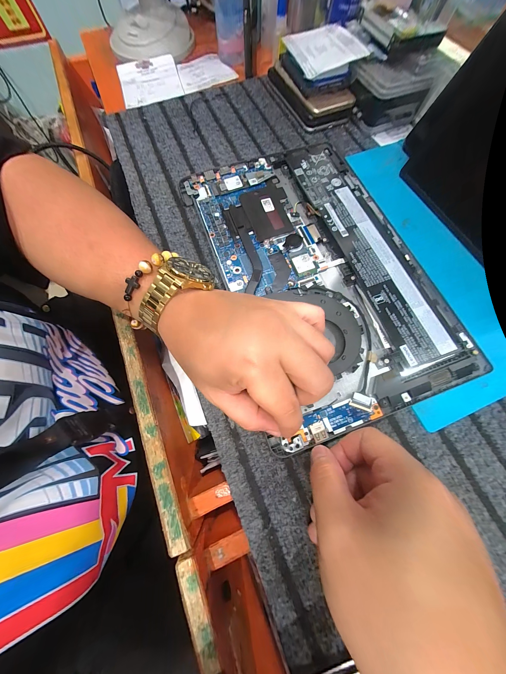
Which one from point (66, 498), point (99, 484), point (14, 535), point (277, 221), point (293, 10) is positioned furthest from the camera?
point (293, 10)

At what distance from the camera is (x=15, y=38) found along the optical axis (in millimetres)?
709

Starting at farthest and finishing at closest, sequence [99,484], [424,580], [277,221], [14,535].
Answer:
1. [277,221]
2. [99,484]
3. [14,535]
4. [424,580]

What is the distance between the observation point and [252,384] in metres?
0.133

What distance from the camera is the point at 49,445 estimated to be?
194 mm

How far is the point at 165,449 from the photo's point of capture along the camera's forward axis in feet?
0.663

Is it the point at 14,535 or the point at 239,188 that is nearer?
the point at 14,535

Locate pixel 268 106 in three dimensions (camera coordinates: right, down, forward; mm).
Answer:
(25, -362, 340)

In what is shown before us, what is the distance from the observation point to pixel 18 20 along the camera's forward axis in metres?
0.689

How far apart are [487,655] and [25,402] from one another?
0.318m

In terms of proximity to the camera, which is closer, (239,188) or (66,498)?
(66,498)

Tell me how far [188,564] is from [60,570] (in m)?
0.090

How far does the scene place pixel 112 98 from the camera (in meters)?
0.491

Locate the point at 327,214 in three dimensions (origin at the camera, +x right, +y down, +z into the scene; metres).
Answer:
(0.090, -0.149, 0.262)

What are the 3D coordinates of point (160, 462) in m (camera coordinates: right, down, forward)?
(-0.084, 0.114, 0.196)

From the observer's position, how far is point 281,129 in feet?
1.094

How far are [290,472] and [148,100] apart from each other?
0.575 meters

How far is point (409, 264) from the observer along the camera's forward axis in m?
0.243

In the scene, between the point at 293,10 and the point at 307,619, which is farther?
the point at 293,10

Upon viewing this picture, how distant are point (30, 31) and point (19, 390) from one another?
1300 millimetres

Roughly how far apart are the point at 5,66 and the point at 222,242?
120.7cm

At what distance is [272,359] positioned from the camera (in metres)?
0.134

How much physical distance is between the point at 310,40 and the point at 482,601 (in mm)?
598
